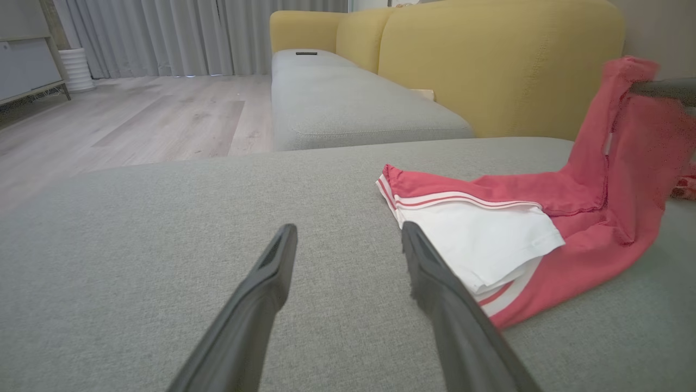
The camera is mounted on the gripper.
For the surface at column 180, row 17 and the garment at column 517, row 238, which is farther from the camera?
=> surface at column 180, row 17
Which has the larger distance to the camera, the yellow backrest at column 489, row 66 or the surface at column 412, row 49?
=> surface at column 412, row 49
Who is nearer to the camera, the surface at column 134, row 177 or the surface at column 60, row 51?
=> surface at column 134, row 177
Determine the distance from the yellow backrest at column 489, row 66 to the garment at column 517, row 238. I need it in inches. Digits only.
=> 28.1
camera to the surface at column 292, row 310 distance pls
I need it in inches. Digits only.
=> 7.8
